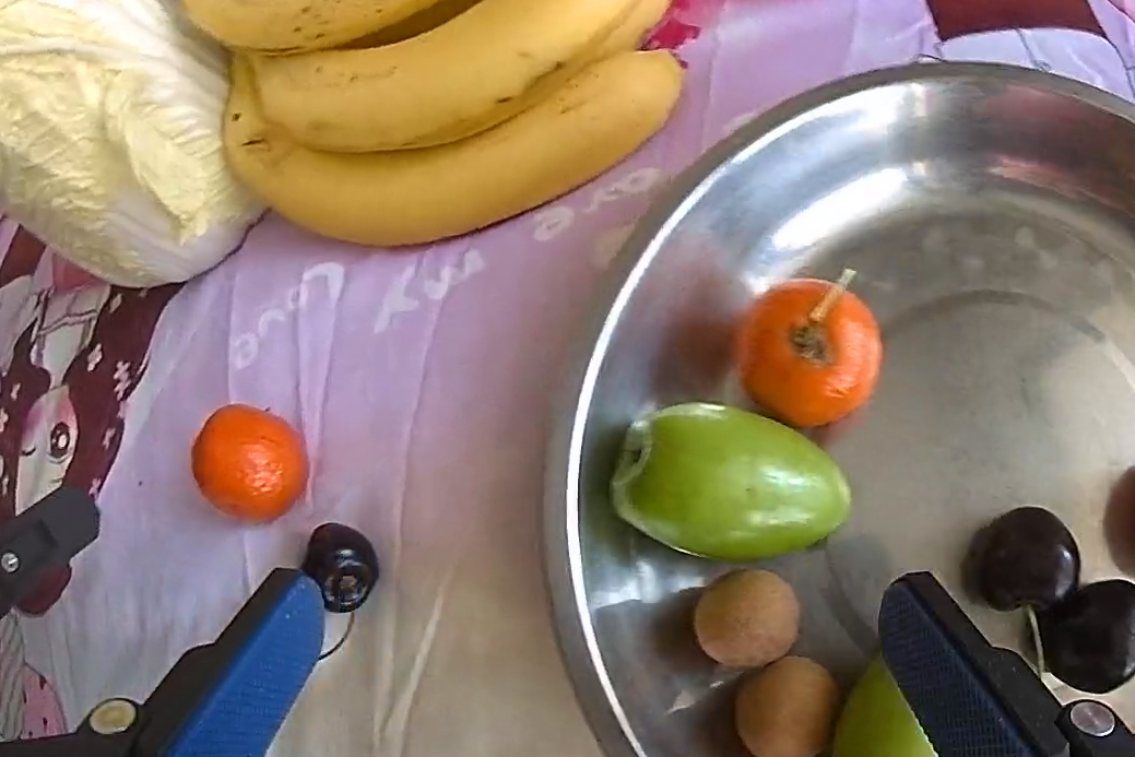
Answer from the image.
Q: Suppose the pale napa cabbage gets towed away from the green fruit near (720,482). Which side of the pale napa cabbage is at the front, right or left?
[A] left
[B] right
A: A
Q: Calling sorted(objects, key=lambda o: o.y) on pixel coordinates with y pointing down, which is last, the pale napa cabbage or the dark cherry near (1023,560)?
[A] the pale napa cabbage
[B] the dark cherry
A: B
Q: After a left-right mirror of this image, would the pale napa cabbage sit in the right or left half?
[A] right
[B] left
A: A
Q: When adding a border on one side to centre the dark cherry near (1023,560), which side gets the border, right or left?
[A] left
[B] right
A: B
Q: As the camera sees it, on which side, right or left, is the dark cherry near (1023,560) free to be touched without a sideways swipe also catching the green fruit near (720,482)?
[A] right
[B] left
A: A
Q: Which of the pale napa cabbage or the dark cherry near (1023,560) has the larger y coordinate if y increases downward in the image?
[A] the pale napa cabbage
[B] the dark cherry
A: B
